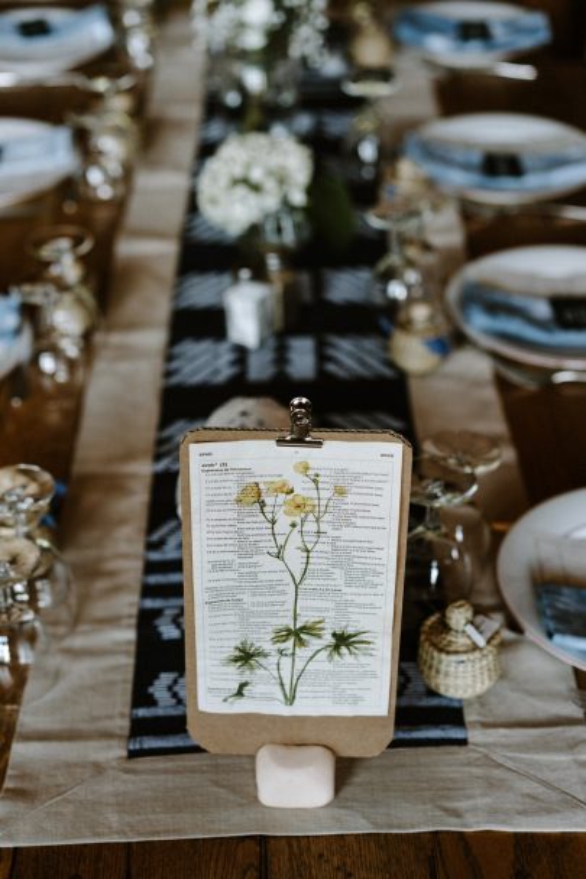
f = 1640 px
distance from the folded napkin near (470, 32) to the clipboard near (266, 722) is roughly 5 ft
From the camera's viewpoint, the closer of the clipboard near (266, 722) and the folded napkin near (470, 32) is the clipboard.
In this image, the depth of the printed menu page is roughly 4 ft.
